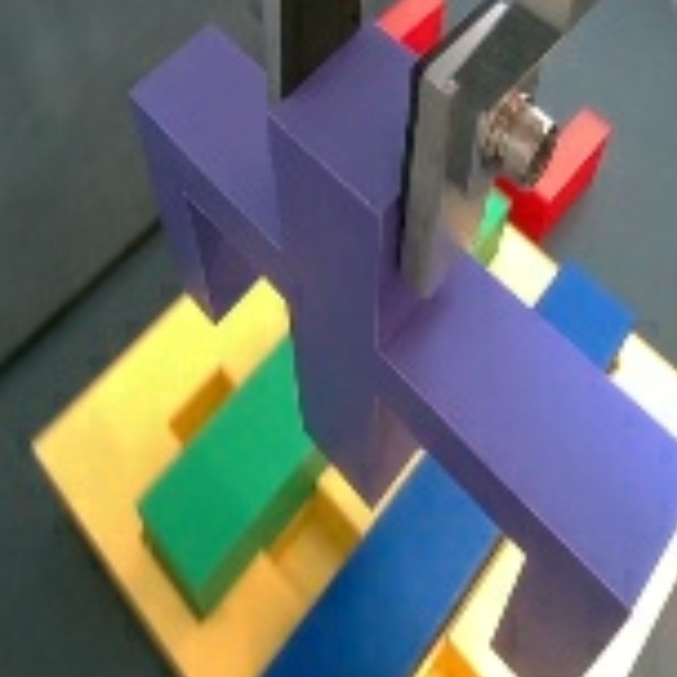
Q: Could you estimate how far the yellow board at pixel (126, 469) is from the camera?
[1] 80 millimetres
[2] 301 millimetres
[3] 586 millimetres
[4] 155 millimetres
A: 2
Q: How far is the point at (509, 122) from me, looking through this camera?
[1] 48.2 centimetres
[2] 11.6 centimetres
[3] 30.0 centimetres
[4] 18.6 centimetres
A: 2
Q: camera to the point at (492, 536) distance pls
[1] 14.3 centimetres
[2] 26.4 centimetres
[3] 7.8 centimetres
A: 2
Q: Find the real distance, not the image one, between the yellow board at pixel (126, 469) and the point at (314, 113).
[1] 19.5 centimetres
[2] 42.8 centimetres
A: 1
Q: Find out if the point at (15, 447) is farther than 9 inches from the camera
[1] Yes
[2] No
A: 1
